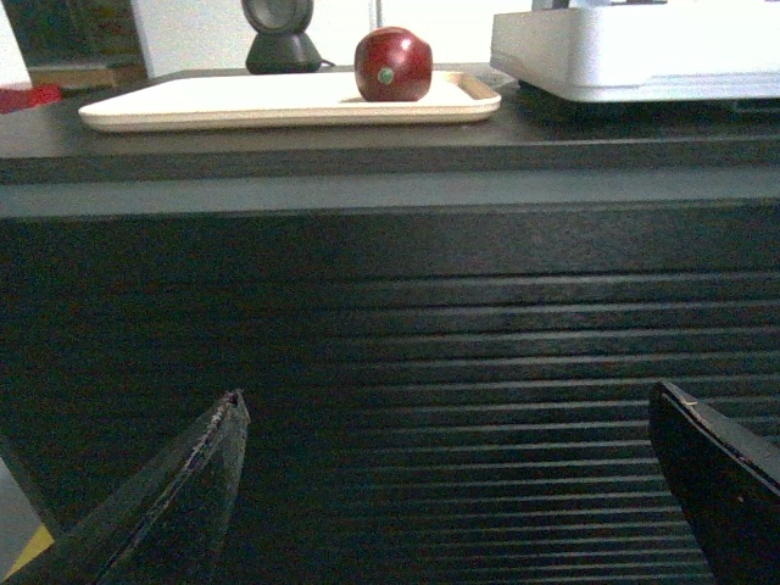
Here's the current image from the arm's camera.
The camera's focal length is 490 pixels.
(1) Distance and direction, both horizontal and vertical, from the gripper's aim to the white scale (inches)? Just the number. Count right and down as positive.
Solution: (4.1, -2.1)
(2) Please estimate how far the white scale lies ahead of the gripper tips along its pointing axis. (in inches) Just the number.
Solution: 9.8
